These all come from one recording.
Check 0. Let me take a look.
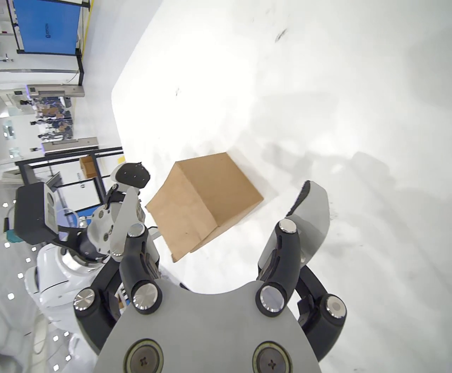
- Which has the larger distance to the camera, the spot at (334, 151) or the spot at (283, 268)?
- the spot at (334, 151)
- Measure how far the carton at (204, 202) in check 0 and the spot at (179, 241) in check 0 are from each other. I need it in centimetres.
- 6.1 centimetres
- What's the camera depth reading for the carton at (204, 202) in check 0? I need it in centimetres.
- 15.9 centimetres
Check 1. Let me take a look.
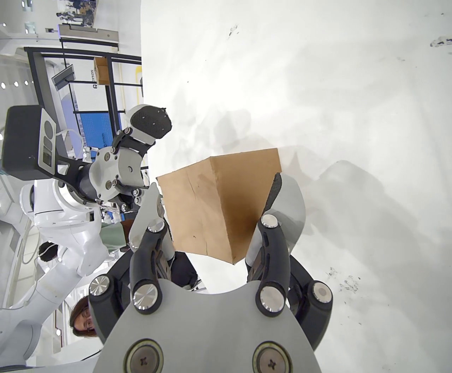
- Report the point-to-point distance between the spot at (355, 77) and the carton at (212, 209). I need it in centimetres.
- 13.2 centimetres
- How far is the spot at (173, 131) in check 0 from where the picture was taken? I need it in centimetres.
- 31.6 centimetres
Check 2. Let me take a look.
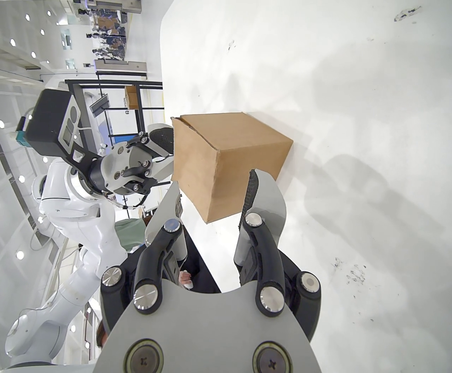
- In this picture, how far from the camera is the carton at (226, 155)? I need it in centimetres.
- 12.5 centimetres
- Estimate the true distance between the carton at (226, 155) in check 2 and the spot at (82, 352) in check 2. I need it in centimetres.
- 648.9 centimetres
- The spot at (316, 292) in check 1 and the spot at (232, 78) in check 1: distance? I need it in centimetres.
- 20.9 centimetres
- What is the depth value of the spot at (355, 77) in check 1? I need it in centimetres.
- 10.0 centimetres
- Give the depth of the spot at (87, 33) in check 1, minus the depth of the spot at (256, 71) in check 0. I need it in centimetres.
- 247.4 centimetres
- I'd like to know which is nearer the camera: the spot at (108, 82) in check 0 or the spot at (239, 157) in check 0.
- the spot at (239, 157) in check 0
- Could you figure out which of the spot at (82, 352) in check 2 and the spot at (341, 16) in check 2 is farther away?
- the spot at (82, 352) in check 2
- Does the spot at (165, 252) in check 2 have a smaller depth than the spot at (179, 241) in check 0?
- yes
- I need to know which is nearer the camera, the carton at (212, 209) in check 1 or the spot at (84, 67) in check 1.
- the carton at (212, 209) in check 1
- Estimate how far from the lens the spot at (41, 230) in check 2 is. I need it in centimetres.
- 392.6 centimetres
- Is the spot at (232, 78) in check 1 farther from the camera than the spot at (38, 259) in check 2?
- no
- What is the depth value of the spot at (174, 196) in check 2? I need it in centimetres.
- 10.8 centimetres
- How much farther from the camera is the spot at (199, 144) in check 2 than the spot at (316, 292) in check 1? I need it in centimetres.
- 7.6 centimetres
